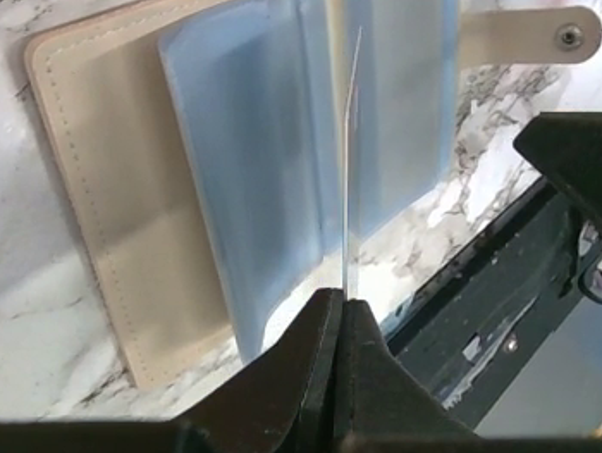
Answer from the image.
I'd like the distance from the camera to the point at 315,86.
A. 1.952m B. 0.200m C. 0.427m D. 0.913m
B.
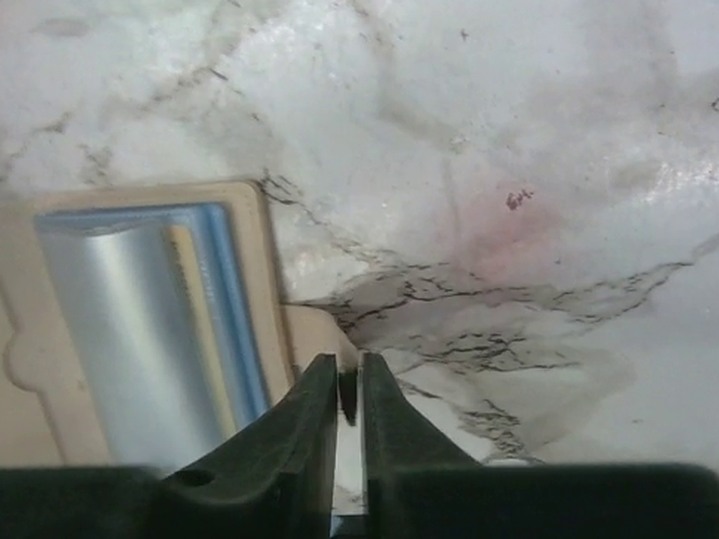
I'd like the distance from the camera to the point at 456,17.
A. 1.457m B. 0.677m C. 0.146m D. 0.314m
C.
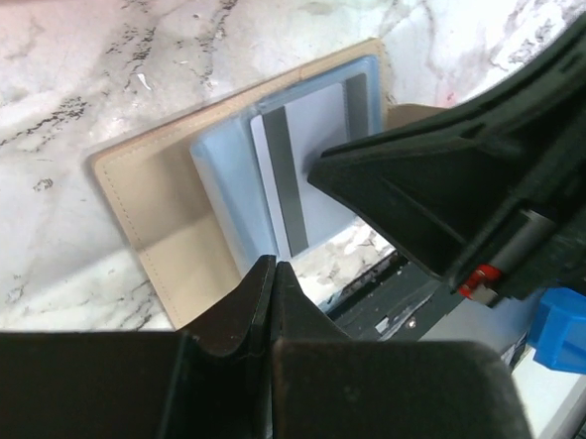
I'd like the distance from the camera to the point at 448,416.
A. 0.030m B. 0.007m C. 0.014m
A.
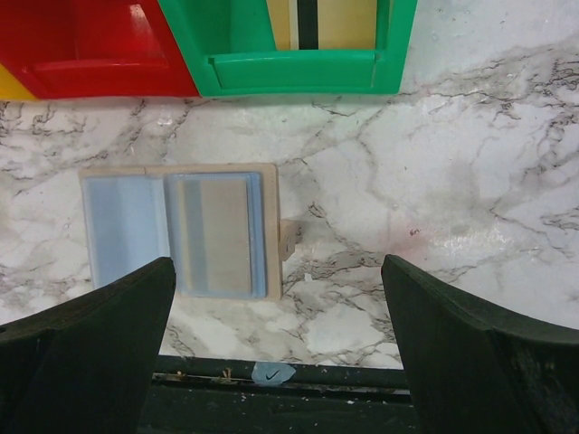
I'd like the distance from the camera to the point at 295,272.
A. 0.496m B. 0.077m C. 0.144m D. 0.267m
D.
